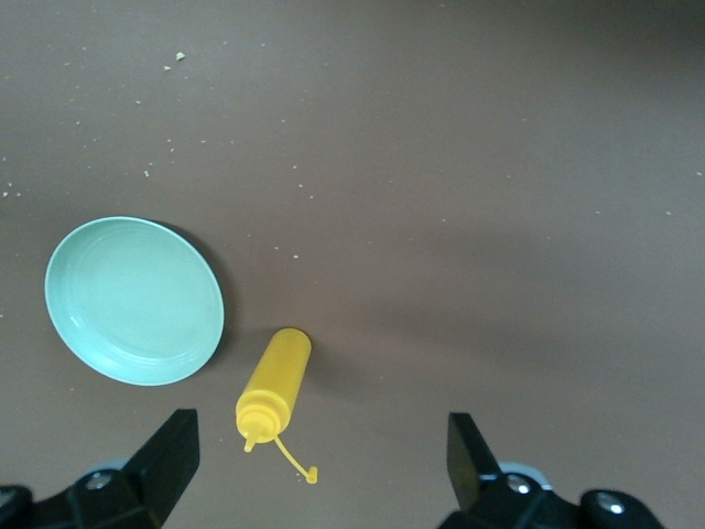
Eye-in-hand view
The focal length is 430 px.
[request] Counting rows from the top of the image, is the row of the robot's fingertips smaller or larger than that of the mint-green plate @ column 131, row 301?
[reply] Larger.
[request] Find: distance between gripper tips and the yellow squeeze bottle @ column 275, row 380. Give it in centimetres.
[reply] About 23.7 centimeters.
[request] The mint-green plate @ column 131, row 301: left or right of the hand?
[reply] Left.
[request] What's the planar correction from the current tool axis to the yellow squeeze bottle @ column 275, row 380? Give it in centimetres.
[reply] 5.9 centimeters to the left and 7.0 centimeters down.
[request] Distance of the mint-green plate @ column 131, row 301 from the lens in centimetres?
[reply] About 48.7 centimeters.
